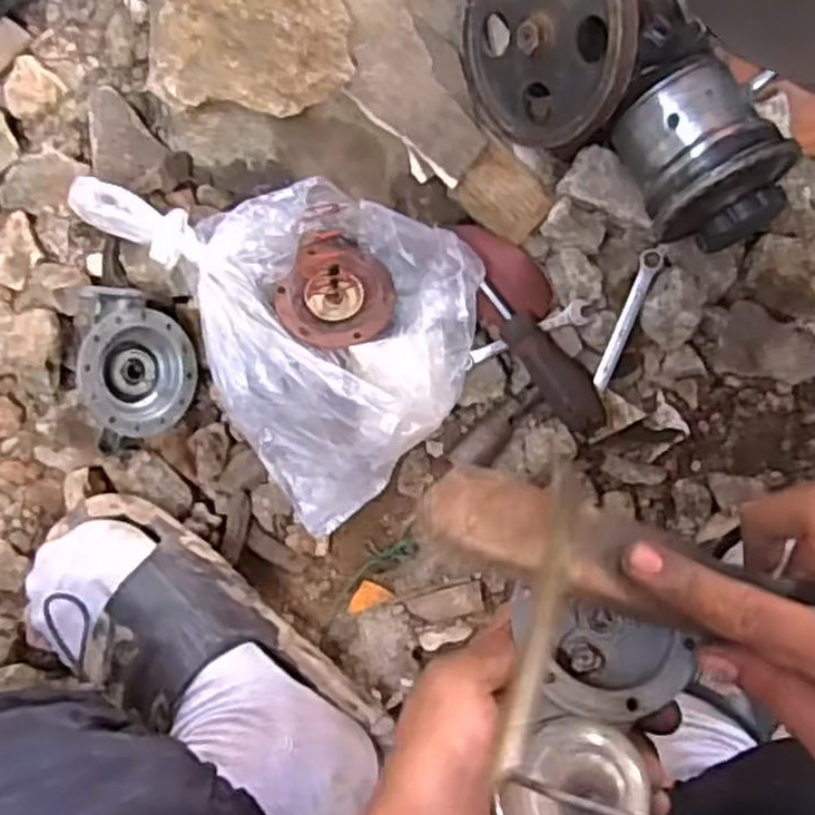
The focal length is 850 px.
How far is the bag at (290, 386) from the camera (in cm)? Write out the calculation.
Opposite edges: (78, 177), (335, 531)
Real size ≈ 28.5 cm
Size in pixels = √((335 - 78)² + (531 - 177)²) = 437 px
Depth = focal length × real size / size in pixels = 850 × 28.5 / 437 = 55.4 cm
